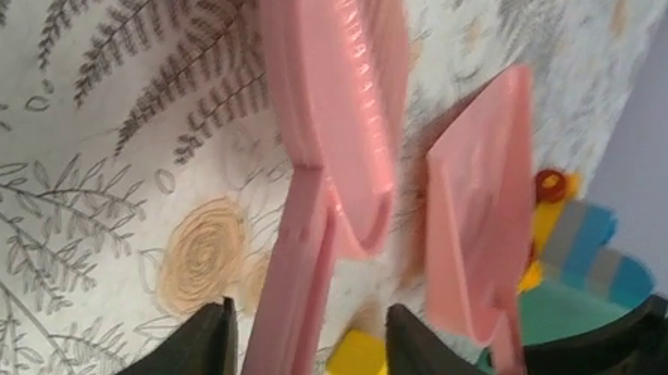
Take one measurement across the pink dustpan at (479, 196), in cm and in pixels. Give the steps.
Physical size: about 14.2 cm
Opposite edges: (479, 93), (479, 344)
Size in the image = 344 - 93 = 251 px
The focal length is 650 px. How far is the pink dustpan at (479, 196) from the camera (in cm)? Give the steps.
Distance = focal length * physical size / size in the image = 650 * 14.2 / 251 = 36.8 cm
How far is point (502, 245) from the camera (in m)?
0.408
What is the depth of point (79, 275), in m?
0.163
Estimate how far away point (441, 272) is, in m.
0.349
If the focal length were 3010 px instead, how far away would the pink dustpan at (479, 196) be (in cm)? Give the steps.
Distance = focal length * physical size / size in the image = 3010 * 14.2 / 251 = 170.3 cm
